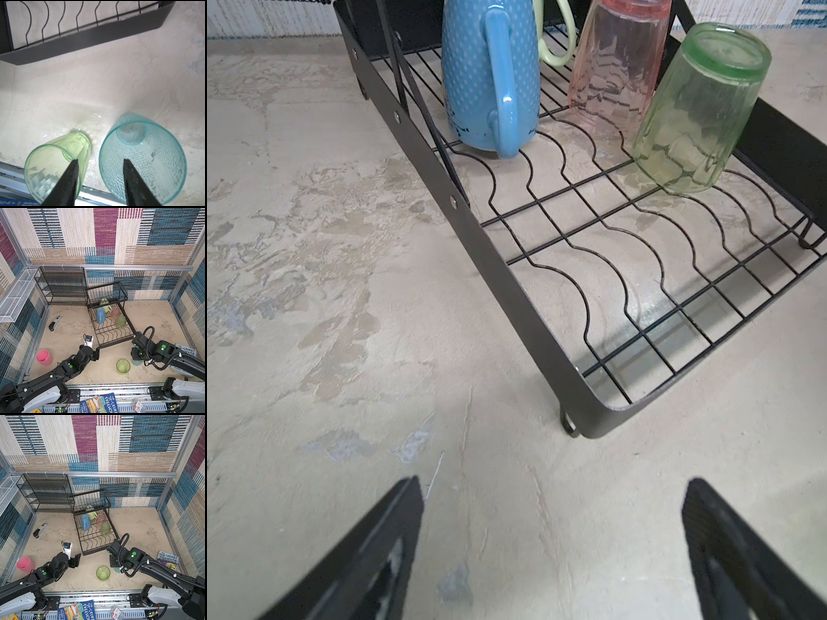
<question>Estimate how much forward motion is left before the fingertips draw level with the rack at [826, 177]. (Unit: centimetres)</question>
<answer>24.1 centimeters in the pointing direction.</answer>
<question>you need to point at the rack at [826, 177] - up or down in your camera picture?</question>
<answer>I'd say up.</answer>
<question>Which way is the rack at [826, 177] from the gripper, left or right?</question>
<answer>That's right.</answer>
